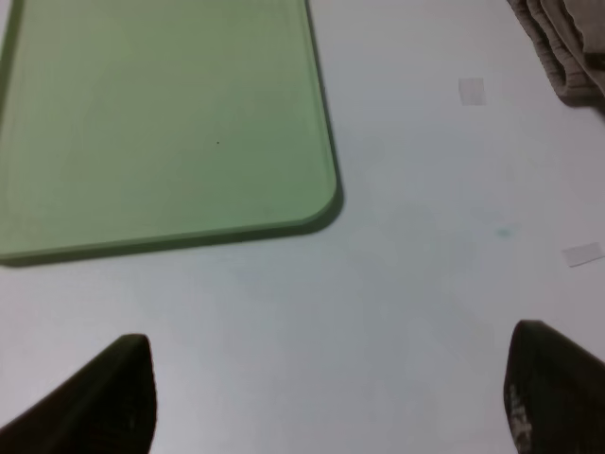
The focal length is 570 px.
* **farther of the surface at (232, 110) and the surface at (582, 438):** The surface at (232, 110).
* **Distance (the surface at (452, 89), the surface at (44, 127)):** 32.3cm.
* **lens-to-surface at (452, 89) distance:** 46.6cm.
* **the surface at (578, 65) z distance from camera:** 43.9cm.
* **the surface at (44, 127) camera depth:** 45.2cm.
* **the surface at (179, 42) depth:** 49.9cm.
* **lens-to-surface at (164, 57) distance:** 49.0cm.
